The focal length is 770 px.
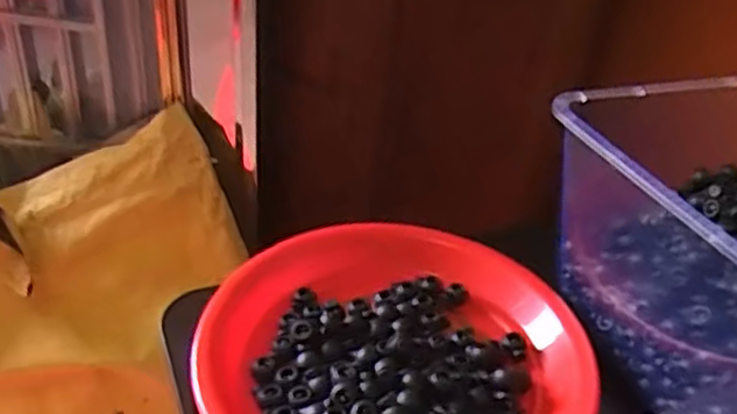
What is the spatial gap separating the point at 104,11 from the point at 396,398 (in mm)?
659

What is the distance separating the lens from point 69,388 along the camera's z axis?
860 mm

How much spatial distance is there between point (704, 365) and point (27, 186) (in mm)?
718

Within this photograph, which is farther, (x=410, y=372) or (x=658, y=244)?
(x=658, y=244)

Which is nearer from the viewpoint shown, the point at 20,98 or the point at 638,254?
the point at 638,254

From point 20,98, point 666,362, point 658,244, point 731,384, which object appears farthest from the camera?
point 20,98

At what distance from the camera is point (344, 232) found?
0.540 m

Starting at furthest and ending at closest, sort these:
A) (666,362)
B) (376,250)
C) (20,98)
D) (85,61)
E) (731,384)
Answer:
(85,61) → (20,98) → (376,250) → (666,362) → (731,384)

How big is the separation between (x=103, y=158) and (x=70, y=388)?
255 mm

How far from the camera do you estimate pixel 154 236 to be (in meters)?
0.852

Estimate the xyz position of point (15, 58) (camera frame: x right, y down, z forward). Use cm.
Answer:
(-37.2, -15.7, 82.7)

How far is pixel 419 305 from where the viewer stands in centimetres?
49.8

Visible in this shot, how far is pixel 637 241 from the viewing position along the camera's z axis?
49.7 cm

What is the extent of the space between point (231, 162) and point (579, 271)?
1.530ft

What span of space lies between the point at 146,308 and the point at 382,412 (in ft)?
1.730

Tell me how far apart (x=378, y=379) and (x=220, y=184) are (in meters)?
0.464

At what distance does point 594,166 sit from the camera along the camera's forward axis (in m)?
0.601

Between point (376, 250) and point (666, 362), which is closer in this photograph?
point (666, 362)

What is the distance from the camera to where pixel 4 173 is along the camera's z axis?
92.0 centimetres

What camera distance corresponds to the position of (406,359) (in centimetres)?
44.3

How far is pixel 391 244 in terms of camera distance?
1.774 ft

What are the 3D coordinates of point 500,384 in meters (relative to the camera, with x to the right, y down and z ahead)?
(0.076, 0.102, 0.443)

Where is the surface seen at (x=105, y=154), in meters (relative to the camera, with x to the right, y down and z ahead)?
(-0.280, -0.057, 0.834)
